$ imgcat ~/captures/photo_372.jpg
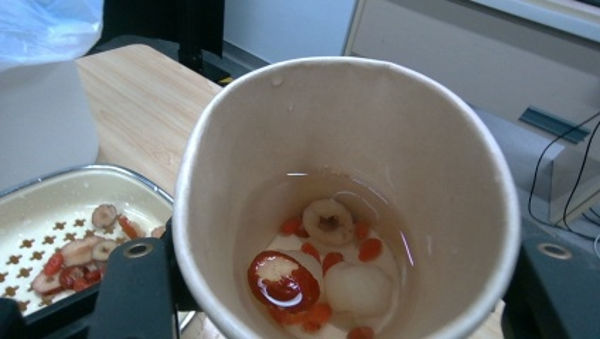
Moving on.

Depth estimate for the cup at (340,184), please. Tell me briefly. The camera is 5.6 in from the cup at (340,184).
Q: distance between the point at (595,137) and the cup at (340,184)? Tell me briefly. They're about 56.7 in apart.
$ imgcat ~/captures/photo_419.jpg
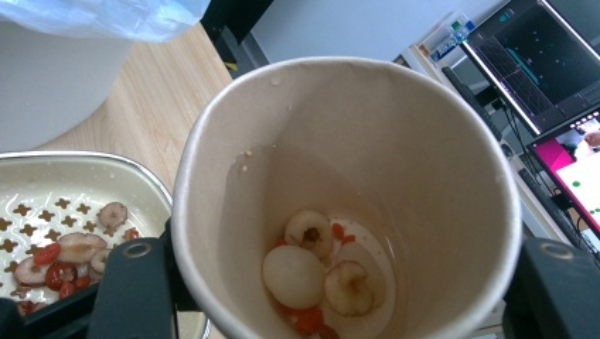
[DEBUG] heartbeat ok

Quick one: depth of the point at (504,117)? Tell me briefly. 64.4 in, roughly.
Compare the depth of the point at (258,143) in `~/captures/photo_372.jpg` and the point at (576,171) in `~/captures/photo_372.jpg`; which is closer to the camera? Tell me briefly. The point at (258,143) in `~/captures/photo_372.jpg`.
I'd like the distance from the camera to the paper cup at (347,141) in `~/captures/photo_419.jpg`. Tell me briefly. The paper cup at (347,141) in `~/captures/photo_419.jpg` sits about 4.7 in away.
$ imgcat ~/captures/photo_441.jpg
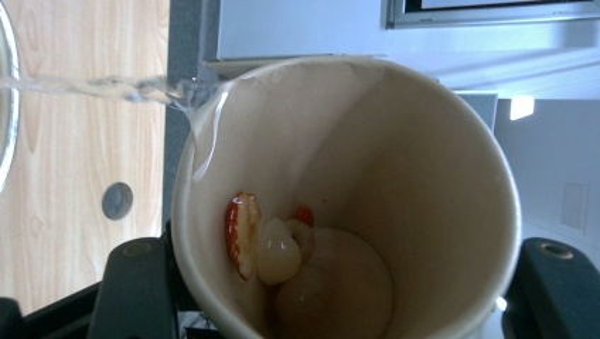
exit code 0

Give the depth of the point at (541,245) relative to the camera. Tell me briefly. Around 2.6 in.
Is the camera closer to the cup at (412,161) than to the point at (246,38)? Yes.
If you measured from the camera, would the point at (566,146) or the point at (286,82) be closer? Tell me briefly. the point at (286,82)
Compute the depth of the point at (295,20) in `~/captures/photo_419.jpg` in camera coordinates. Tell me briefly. Looks like 63.2 in.
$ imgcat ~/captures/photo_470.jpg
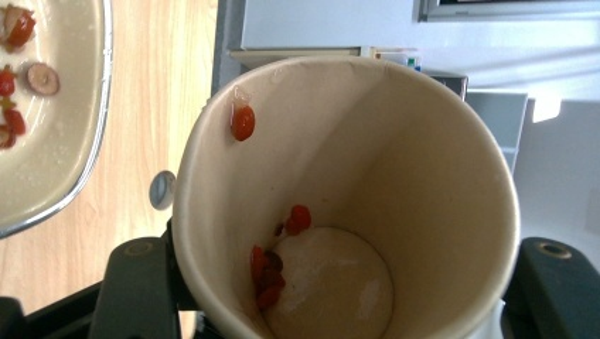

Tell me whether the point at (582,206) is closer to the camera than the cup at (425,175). No.
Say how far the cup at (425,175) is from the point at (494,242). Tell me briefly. Best guess: 1.3 in.
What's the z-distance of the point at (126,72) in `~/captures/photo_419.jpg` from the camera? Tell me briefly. Close to 15.8 in.
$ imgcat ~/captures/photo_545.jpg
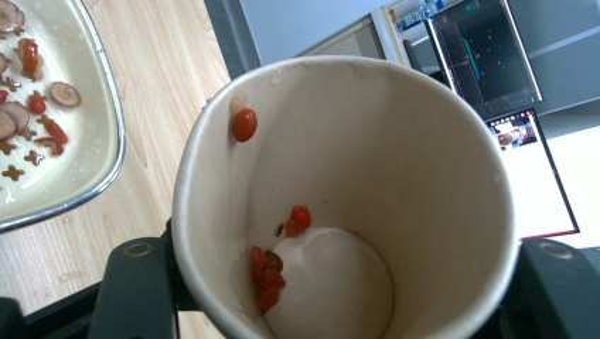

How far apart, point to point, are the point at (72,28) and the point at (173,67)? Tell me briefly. The distance is about 8.9 in.
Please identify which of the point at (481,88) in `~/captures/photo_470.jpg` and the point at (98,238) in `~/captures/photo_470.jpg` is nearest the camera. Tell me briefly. The point at (98,238) in `~/captures/photo_470.jpg` is in front.
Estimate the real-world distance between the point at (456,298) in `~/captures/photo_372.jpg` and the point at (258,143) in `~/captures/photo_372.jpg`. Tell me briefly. Around 2.9 in.
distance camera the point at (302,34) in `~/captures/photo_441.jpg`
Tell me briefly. The camera is 56.4 in from the point at (302,34) in `~/captures/photo_441.jpg`.
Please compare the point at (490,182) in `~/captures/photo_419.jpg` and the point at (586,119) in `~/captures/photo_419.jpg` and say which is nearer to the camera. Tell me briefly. The point at (490,182) in `~/captures/photo_419.jpg` is closer to the camera.
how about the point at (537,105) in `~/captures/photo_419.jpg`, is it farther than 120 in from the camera No.
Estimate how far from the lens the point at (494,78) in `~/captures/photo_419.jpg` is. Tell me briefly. 59.2 in or so.
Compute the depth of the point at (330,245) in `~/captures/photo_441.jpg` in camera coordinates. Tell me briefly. It's roughly 5.7 in from the lens.
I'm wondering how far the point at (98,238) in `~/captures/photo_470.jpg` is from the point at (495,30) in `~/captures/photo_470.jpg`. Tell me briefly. Roughly 57.2 in in a straight line.
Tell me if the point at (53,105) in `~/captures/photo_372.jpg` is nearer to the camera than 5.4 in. No.
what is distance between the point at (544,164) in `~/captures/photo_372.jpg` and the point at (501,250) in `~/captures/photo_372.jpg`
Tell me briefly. ~79.3 in
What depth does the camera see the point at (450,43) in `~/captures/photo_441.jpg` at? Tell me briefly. Its depth is about 49.8 in.
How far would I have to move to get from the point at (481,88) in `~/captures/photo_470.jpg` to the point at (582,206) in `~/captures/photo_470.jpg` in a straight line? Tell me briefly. 37.8 in
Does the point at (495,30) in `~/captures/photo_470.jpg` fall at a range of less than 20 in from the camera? No.
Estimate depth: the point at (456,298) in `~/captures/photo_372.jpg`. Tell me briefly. It's about 2.8 in away.
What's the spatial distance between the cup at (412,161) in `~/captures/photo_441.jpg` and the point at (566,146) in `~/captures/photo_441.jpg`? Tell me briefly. Estimated: 90.5 in.
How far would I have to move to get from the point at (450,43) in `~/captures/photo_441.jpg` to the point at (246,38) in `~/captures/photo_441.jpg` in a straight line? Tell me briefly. About 36.5 in.
